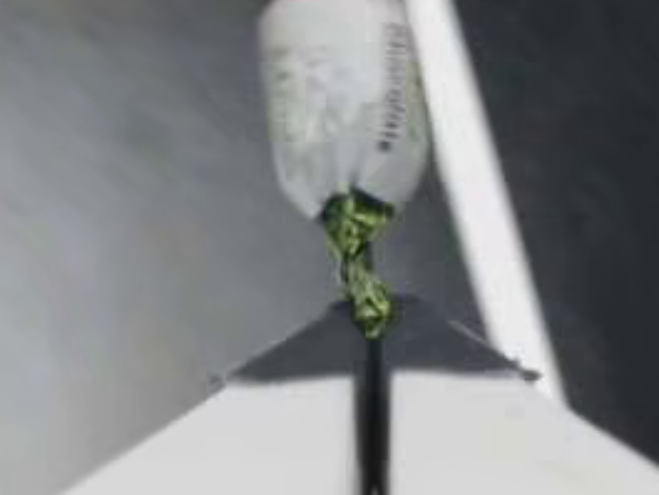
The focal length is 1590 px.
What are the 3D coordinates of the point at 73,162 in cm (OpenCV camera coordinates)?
(-5.1, -1.7, 32.1)

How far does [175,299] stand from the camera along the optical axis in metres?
0.311

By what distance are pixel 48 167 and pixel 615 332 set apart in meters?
0.118

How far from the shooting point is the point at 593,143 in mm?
295

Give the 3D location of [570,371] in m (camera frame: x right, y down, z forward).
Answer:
(0.044, 0.023, 0.291)

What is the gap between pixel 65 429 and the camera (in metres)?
0.313

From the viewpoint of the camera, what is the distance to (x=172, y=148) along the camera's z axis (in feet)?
1.037

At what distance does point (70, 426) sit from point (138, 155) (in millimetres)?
55

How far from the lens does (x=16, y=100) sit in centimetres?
32.6

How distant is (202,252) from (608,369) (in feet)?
0.268

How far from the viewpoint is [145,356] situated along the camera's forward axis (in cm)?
31.1

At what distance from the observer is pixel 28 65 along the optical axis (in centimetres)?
32.6

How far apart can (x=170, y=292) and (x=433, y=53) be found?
6.9 cm

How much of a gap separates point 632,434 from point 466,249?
0.152ft

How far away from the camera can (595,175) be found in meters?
0.294

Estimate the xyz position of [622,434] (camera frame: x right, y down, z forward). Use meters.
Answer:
(0.053, 0.034, 0.287)

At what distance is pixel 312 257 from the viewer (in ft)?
1.004
